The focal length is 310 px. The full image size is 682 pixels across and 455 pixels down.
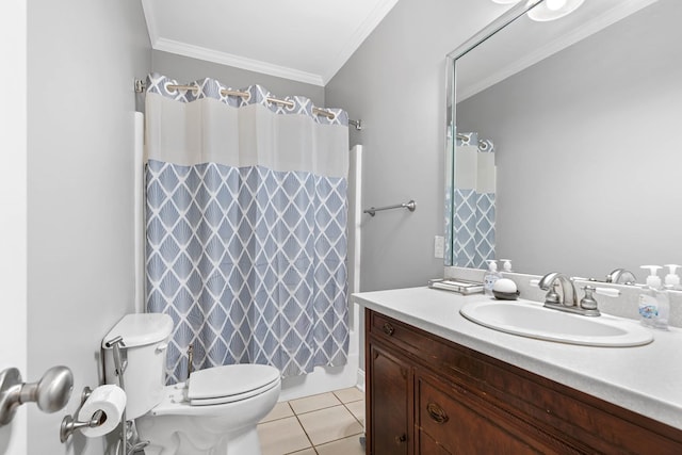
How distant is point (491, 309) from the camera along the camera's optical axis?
1116 millimetres

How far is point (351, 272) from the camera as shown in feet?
7.87

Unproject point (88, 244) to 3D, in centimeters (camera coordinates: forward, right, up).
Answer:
(101, -81, -5)

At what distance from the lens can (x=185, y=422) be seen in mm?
1341

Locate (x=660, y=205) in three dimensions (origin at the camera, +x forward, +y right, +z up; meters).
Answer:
(0.87, 0.89, 0.06)

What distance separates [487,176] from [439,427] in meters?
1.00

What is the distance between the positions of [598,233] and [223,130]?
1.94m

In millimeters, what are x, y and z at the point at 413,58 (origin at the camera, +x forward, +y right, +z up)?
(1791, 417, 968)

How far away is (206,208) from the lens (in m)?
1.91

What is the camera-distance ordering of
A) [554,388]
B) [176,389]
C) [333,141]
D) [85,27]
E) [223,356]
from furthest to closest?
[333,141] → [223,356] → [176,389] → [85,27] → [554,388]

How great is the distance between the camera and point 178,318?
1.86 meters

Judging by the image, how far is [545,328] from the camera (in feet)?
3.30

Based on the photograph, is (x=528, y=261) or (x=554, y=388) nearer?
(x=554, y=388)

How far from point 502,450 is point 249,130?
1985mm

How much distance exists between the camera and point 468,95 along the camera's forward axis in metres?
1.46

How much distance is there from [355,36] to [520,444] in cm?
244

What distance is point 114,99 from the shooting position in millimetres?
1319

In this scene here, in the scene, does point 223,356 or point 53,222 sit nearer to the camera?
point 53,222

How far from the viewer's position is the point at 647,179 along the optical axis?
0.90 m

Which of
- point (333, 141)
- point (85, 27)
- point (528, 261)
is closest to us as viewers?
point (85, 27)

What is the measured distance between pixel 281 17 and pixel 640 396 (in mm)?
2447

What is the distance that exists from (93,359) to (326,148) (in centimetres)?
177

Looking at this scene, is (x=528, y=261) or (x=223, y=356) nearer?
(x=528, y=261)
